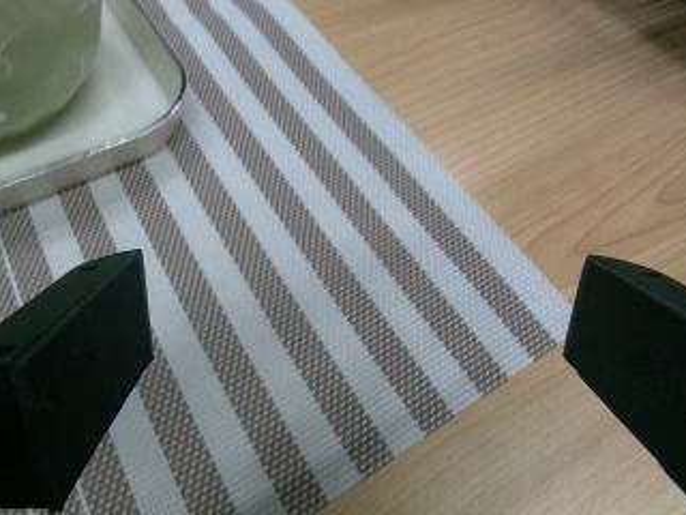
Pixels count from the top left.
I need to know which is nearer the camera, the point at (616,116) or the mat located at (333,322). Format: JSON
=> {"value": "mat located at (333,322)"}
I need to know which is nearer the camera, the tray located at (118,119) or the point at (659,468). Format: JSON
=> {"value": "point at (659,468)"}
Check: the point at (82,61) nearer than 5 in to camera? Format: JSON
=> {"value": false}
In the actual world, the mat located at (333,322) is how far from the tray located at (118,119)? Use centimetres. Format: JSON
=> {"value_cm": 12.5}
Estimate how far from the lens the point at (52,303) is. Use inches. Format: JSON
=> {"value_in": 2.7}
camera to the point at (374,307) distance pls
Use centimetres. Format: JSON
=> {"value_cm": 15.9}
